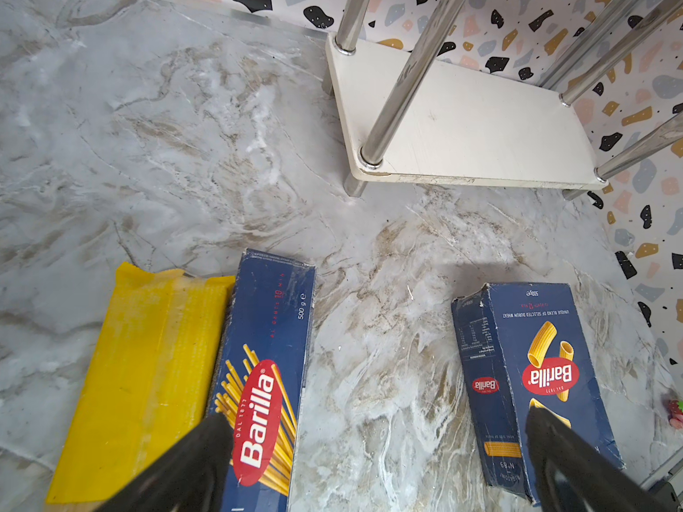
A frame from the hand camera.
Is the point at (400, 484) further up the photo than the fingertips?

no

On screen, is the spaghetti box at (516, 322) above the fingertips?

yes

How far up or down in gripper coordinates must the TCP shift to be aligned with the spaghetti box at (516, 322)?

12.1 centimetres down

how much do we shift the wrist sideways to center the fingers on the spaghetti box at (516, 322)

15.1 centimetres to the right

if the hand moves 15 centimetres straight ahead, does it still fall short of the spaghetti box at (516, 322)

yes

